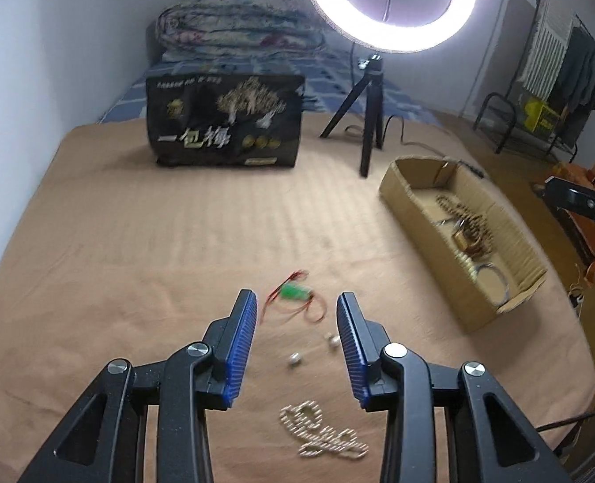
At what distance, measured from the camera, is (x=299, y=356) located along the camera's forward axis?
0.241m

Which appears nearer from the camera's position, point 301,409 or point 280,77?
point 301,409

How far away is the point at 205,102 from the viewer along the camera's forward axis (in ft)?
1.106

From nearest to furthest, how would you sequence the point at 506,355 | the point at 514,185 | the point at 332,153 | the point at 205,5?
the point at 506,355
the point at 332,153
the point at 205,5
the point at 514,185

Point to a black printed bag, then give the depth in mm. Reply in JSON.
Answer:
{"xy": [224, 128], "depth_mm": 366}

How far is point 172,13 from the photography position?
66.3cm

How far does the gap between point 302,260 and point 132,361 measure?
0.710 ft

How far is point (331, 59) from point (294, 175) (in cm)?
99.5

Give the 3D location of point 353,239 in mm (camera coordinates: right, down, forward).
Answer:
(72, -3, 343)

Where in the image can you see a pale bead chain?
[323,430]

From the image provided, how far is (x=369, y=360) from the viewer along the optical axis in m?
0.077

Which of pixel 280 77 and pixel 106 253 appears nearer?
pixel 106 253

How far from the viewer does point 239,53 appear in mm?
895

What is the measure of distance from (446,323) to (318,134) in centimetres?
41.1

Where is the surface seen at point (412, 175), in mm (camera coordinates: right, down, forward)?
(186, -105, 401)

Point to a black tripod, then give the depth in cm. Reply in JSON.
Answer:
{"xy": [367, 128], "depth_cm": 41.0}

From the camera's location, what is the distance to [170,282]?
0.884ft

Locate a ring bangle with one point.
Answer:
(491, 276)

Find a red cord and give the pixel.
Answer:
(298, 275)

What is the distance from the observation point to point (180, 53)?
2.692ft

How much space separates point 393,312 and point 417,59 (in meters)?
1.878

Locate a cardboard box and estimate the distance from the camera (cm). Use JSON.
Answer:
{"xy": [422, 221], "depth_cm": 31.0}

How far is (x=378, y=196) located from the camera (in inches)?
16.05
